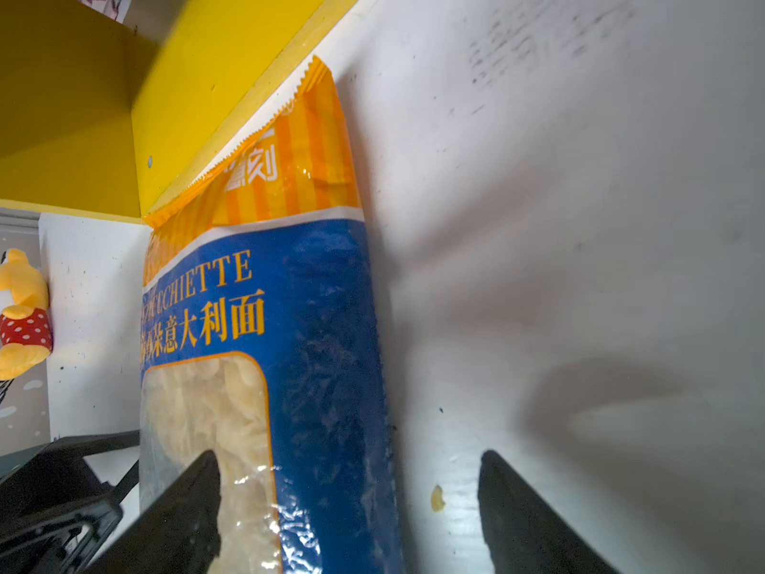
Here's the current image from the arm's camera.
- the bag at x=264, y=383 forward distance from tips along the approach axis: 2.7 centimetres
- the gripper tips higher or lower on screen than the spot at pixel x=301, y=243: lower
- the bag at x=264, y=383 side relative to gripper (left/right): left
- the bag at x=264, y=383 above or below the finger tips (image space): above
